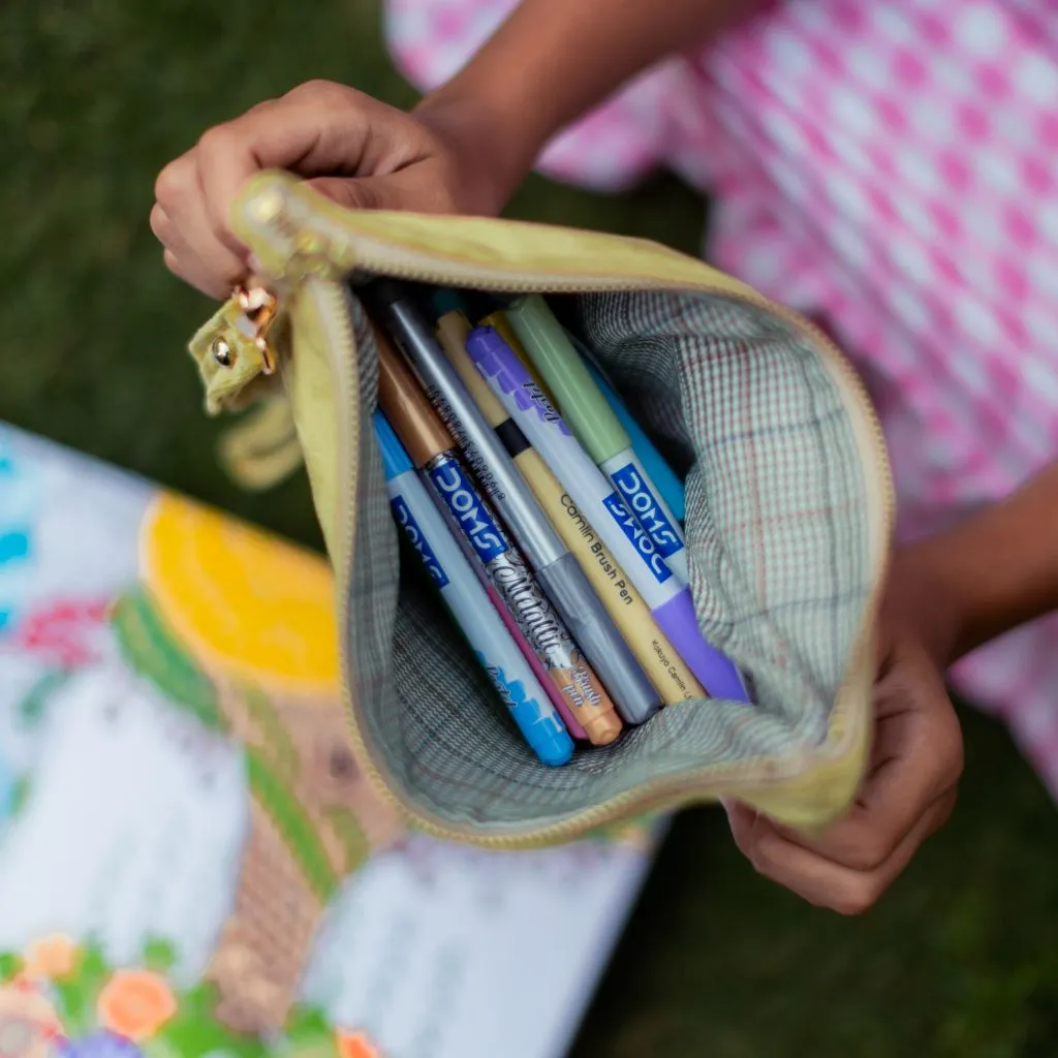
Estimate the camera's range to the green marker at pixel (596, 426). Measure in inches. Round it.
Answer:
17 in
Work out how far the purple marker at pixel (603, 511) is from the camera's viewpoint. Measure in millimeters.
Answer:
425 mm
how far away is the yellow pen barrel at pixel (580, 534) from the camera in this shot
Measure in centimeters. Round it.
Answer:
43 cm
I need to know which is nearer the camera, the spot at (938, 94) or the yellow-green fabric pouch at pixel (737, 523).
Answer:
the yellow-green fabric pouch at pixel (737, 523)
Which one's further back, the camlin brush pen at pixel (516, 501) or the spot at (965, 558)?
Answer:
the spot at (965, 558)
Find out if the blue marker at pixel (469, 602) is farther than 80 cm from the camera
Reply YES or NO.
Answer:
NO
